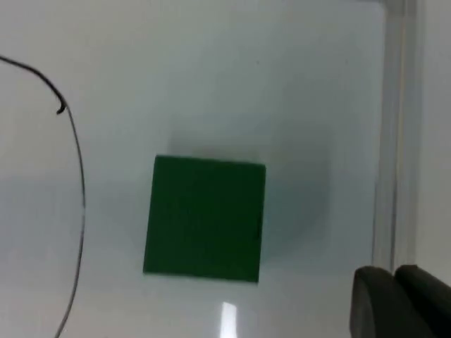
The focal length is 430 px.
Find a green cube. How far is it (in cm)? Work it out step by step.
Location: (204, 218)
Edges: (200, 277), (211, 159)
Size in pixels = sqrt((211 - 200)^2 + (277 - 159)^2) = 119 px
True size: about 5.0 cm
Depth = focal length * true size / size in pixels = 430 * 5.0 / 119 = 18.1 cm
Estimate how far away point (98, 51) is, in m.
0.243
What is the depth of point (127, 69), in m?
0.241
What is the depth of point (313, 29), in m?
0.241
